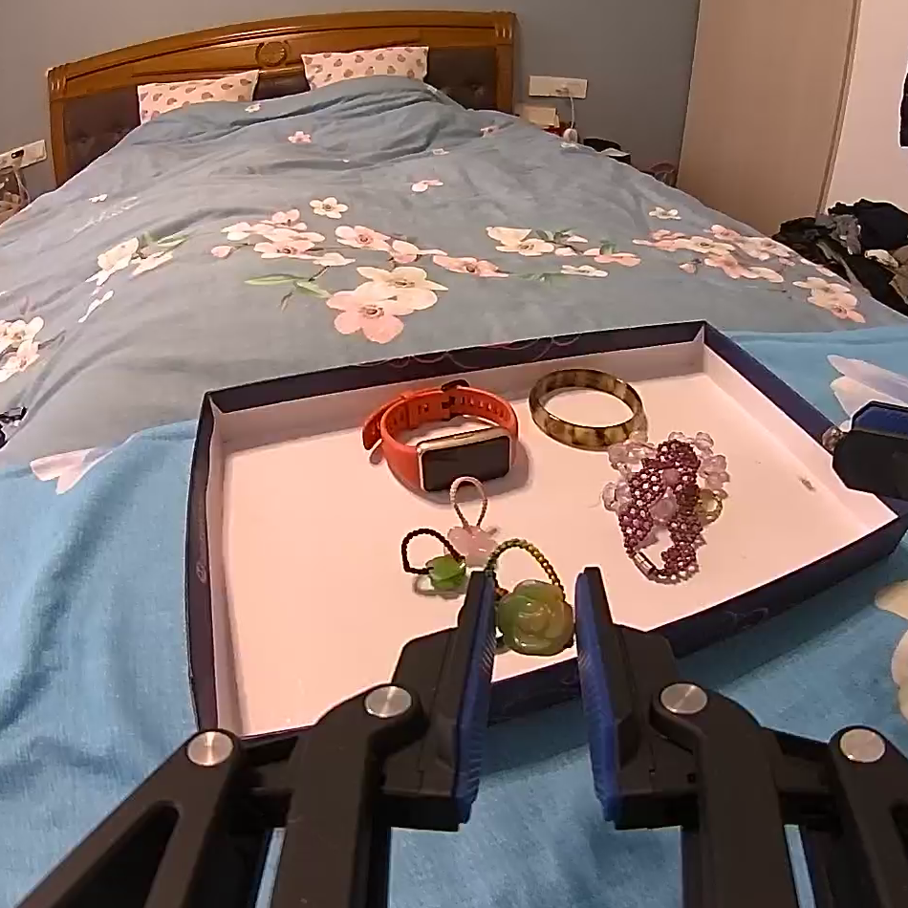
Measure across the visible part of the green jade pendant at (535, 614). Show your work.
Real size ≈ 1.7 cm
Endpoints: (535, 580), (535, 656)
Apparent size = 656 − 580 = 76 px
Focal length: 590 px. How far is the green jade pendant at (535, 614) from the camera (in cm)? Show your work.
Depth = focal length × real size ÷ apparent size = 590 × 1.7 ÷ 76 = 13.2 cm
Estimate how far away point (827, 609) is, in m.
0.222
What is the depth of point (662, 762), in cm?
7.0
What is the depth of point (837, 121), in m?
1.615
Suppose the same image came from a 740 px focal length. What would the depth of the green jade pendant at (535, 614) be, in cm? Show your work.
Depth = focal length × real size ÷ apparent size = 740 × 1.7 ÷ 76 = 16.6 cm
